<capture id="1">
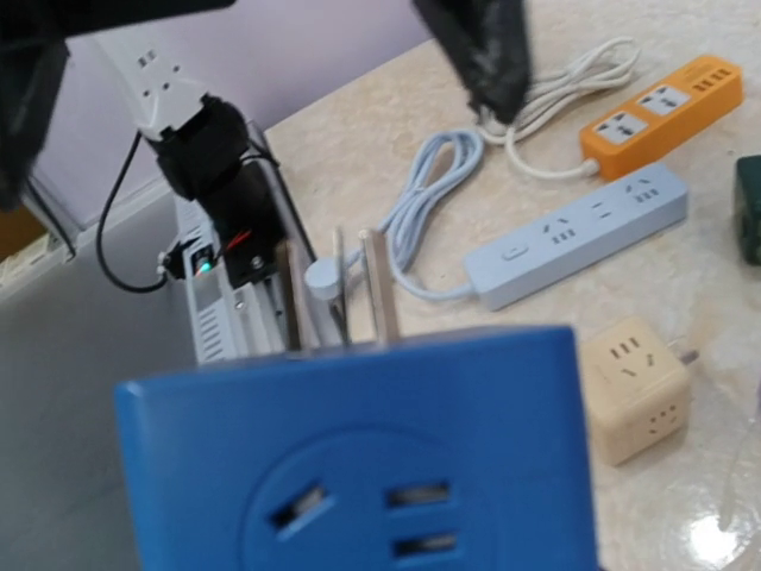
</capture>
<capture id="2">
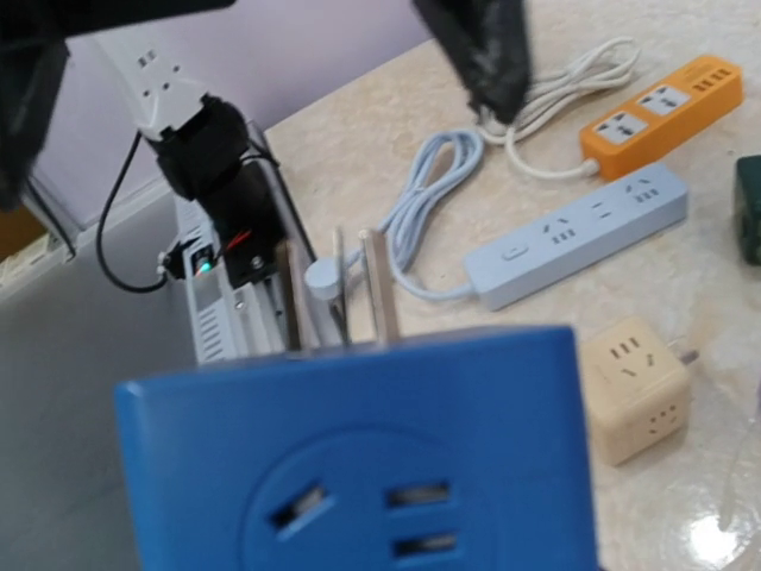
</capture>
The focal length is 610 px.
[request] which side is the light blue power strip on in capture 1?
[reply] right
